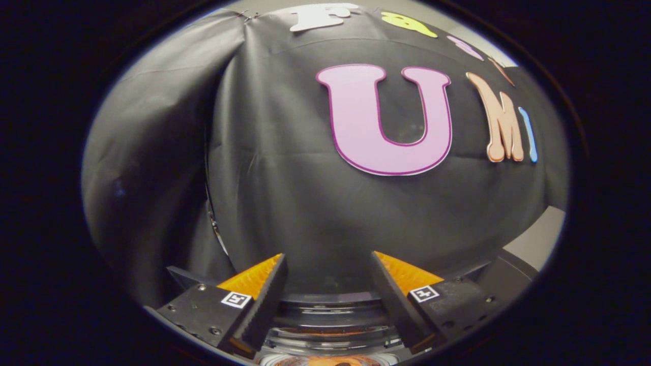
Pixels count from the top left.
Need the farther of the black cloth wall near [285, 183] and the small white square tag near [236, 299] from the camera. the black cloth wall
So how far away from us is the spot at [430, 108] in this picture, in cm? approx. 27.4 centimetres
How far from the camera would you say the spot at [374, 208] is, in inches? approx. 12.9 inches
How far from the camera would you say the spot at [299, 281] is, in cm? approx. 35.2 centimetres
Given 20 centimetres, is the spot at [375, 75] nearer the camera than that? no
